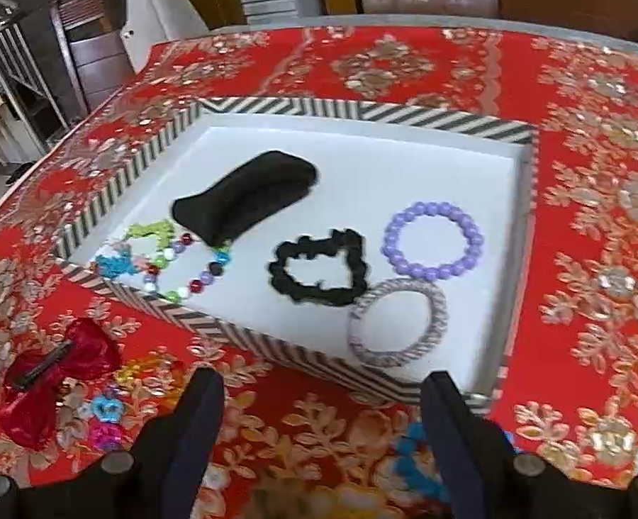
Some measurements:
Distance, the black scrunchie at column 320, row 268 to the blue trinket at column 408, row 464, in centimetres? Number only.
14.1

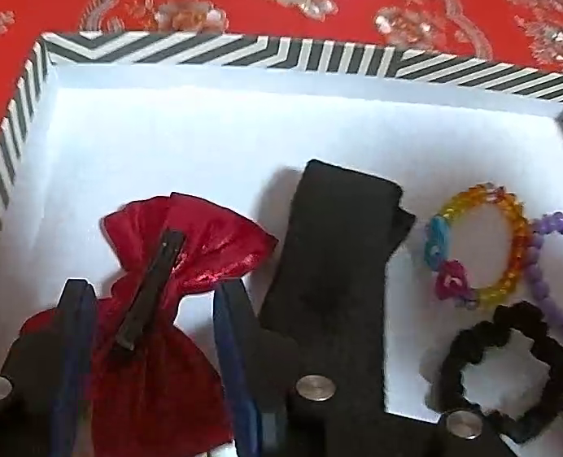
Distance, the black case at column 336, row 271 to the black scrunchie at column 503, row 372, in centimetres? Number only.
10.1

